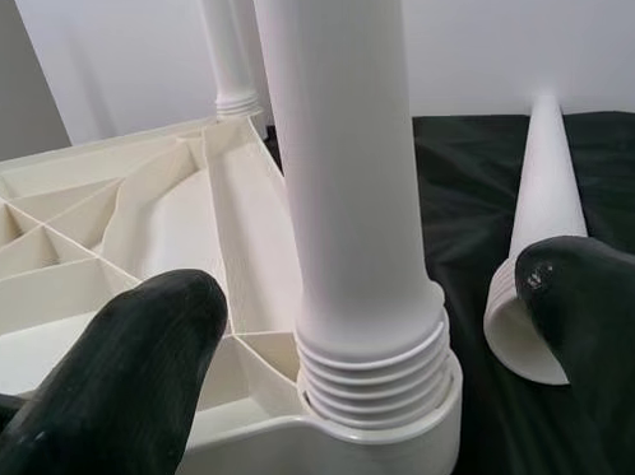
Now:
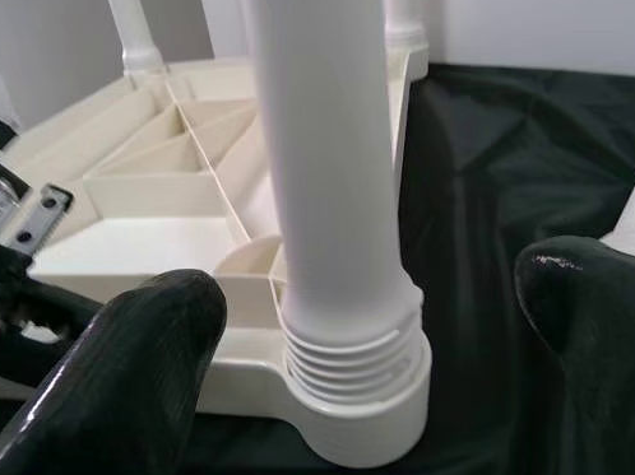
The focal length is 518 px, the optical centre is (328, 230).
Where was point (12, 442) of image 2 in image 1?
on the gripper
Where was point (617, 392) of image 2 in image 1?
on the gripper
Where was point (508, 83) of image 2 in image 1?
hidden
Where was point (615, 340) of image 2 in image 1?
on the gripper
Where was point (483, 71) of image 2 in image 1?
hidden
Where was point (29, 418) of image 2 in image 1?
on the gripper
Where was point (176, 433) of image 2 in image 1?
on the gripper
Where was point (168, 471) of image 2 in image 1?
on the gripper
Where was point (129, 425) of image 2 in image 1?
on the gripper
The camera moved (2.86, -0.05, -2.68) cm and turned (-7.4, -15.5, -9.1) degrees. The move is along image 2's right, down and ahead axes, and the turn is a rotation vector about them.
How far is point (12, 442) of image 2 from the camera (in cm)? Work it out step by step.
In image 1: it moves with the camera, so can't triangulate
Depth by eye ≈ 5.8 cm
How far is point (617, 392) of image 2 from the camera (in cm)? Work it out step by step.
In image 1: it moves with the camera, so can't triangulate
Depth by eye ≈ 7.0 cm
